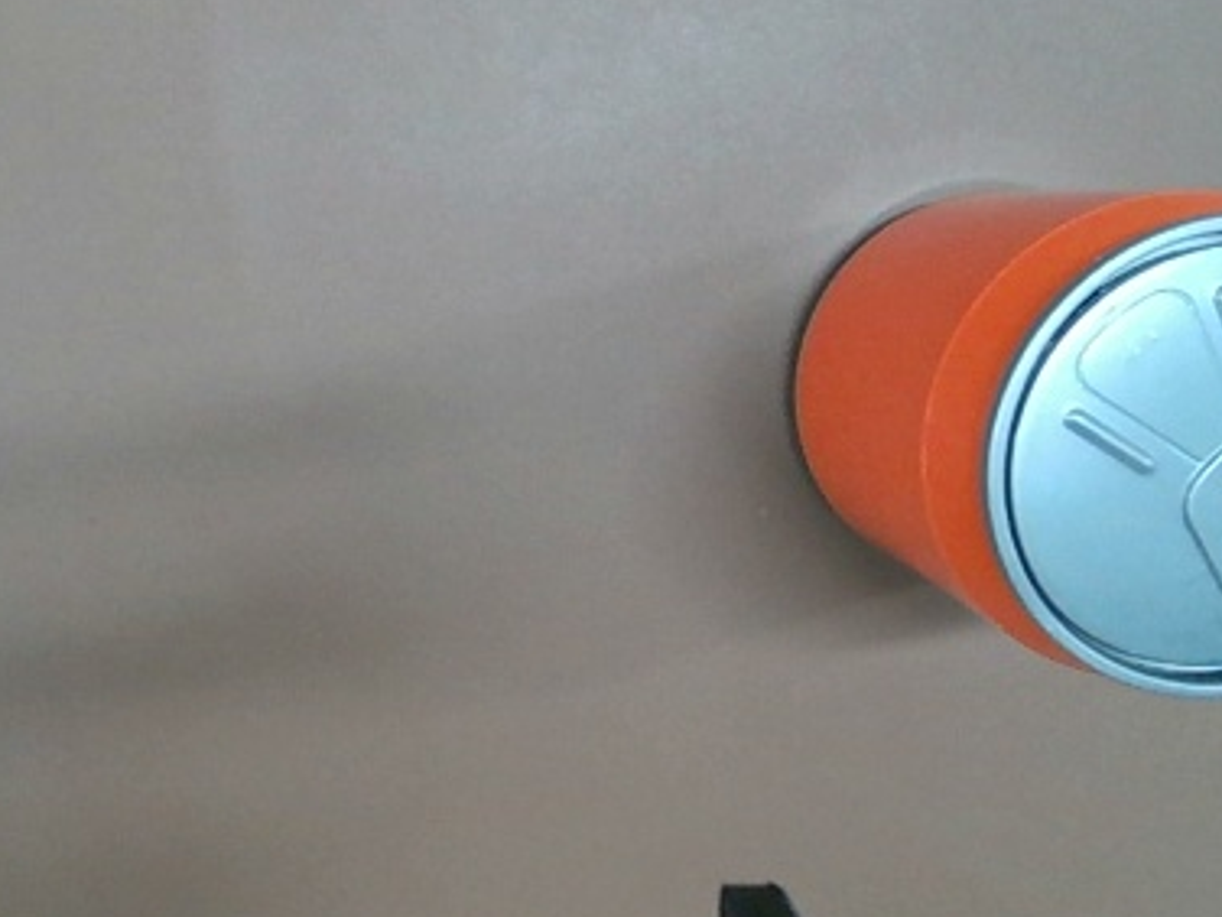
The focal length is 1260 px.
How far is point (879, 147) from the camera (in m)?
0.60
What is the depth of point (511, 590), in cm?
64.3
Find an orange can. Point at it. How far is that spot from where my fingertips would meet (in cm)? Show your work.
Where the fingertips would meet: at (351, 905), depth ≈ 16.4 cm
Orange can: at (1152, 424), depth ≈ 42.0 cm
Ahead = object depth − fingertip depth = 42.0 − 16.4 = 25.6 cm
Right of the fingertips ≈ 25.2 cm
Down from the fingertips ≈ -6.7 cm
Total distance = √(ahead² + right² + down²) = √(25.6² + 25.2² + (-6.7)²) = 36.5 cm
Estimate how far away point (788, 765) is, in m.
0.66
